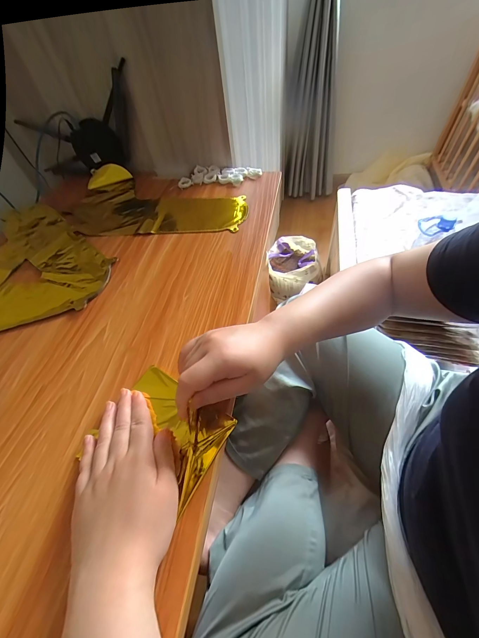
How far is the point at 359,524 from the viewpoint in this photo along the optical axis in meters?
0.46

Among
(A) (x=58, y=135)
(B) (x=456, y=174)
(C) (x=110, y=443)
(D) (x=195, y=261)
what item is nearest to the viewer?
(C) (x=110, y=443)

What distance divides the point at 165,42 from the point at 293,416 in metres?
0.69

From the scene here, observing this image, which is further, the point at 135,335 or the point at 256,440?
the point at 256,440

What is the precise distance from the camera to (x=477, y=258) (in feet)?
0.85

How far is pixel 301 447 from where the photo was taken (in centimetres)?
50.3

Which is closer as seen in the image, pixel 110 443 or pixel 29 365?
pixel 110 443

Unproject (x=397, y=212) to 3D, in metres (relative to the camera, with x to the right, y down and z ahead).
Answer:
(0.582, -0.392, 0.993)

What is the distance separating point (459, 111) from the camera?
1.28m

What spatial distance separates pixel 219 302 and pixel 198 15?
1.529ft

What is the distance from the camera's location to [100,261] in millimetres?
466

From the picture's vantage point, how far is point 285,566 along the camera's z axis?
1.140 ft

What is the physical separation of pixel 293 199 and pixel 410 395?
172.4cm

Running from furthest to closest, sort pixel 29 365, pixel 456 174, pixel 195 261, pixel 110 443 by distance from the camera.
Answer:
pixel 456 174
pixel 195 261
pixel 29 365
pixel 110 443

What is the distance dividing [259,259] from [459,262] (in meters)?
0.25

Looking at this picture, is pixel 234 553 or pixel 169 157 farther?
pixel 169 157

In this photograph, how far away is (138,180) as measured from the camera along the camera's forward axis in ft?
2.09

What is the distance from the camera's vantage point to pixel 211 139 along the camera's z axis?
0.59m

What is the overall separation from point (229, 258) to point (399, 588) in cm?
48.2

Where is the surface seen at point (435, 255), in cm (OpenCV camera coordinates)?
(21.8, -7.0, 30.0)

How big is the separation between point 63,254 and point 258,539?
0.56 m

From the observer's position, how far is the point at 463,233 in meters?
0.28

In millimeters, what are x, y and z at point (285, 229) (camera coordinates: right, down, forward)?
(284, -554, 1671)
